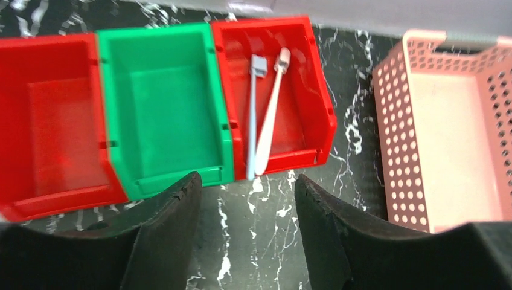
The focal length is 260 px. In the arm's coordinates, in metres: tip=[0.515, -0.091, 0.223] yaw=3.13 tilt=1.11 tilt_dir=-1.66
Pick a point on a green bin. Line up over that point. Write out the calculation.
Green bin: pixel (169, 134)
Where the gripper would land: (225, 195)
Offset right in the image: about -0.074 m
Offset up in the image: about 0.077 m
Image right, in the arm's axes = (cos(yaw), sin(yaw)) = (cos(3.13), sin(3.13)) = (-1.000, 0.012)
Image up, in the arm's axes = (-sin(yaw), cos(yaw)) = (-0.012, -1.000)
Move = offset right * image right + offset up * image up = -0.074 * (-1.000, 0.012) + 0.077 * (-0.012, -1.000) = (0.073, -0.078) m
Goal = tip + move = (0.515, -0.091) + (0.073, -0.078) = (0.588, -0.169) m
Length of the move = sqrt(0.073^2 + (-0.078)^2) = 0.107 m
Lined up already (within 0.02 m)? 0.107 >= 0.02, so no
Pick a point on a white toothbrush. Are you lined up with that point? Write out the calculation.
White toothbrush: pixel (281, 64)
Where the gripper would land: (225, 195)
Offset right in the image: about 0.071 m
Offset up in the image: about 0.178 m
Image right, in the arm's axes = (cos(yaw), sin(yaw)) = (cos(3.13), sin(3.13)) = (-1.000, 0.012)
Image up, in the arm's axes = (-sin(yaw), cos(yaw)) = (-0.012, -1.000)
Move = offset right * image right + offset up * image up = 0.071 * (-1.000, 0.012) + 0.178 * (-0.012, -1.000) = (-0.073, -0.177) m
Goal = tip + move = (0.515, -0.091) + (-0.073, -0.177) = (0.442, -0.268) m
Length of the move = sqrt((-0.073)^2 + (-0.177)^2) = 0.191 m
Lined up (within 0.02 m)? 0.191 >= 0.02, so no
